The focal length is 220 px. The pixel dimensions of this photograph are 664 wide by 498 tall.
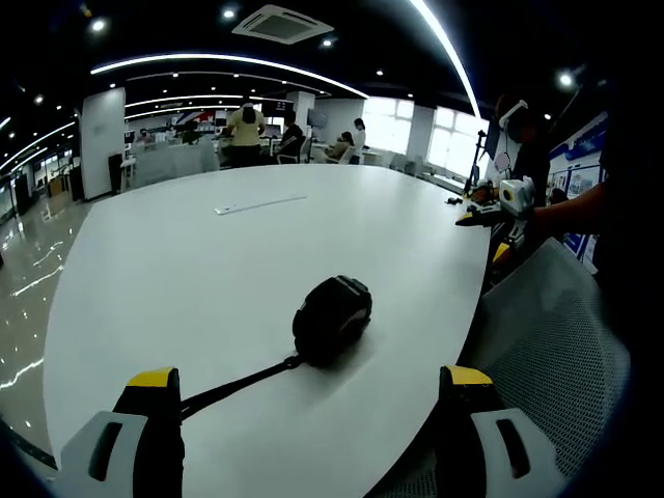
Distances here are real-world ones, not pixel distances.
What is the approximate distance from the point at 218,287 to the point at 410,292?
306mm

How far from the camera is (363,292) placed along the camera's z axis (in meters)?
0.210

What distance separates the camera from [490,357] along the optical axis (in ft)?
0.730

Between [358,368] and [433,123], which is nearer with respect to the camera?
[358,368]

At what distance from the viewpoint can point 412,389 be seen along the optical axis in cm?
20.2

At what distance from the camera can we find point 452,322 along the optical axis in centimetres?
29.3

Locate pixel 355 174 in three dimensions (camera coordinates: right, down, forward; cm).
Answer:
(19.1, -48.6, 113.6)

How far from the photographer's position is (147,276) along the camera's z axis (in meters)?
0.294

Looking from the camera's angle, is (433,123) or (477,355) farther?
(433,123)

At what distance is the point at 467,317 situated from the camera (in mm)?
302

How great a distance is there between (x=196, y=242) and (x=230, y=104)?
7279mm

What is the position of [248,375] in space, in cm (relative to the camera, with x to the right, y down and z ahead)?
(-7.6, 11.8, 20.2)

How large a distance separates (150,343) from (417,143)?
6315 millimetres

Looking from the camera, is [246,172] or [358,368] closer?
[358,368]

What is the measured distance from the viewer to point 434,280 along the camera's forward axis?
0.381 m

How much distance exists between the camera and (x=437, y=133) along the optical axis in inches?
173.52

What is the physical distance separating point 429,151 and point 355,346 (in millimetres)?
6063

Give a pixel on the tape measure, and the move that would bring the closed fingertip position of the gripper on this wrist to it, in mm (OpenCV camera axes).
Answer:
[332, 315], offset (7, -11, 79)
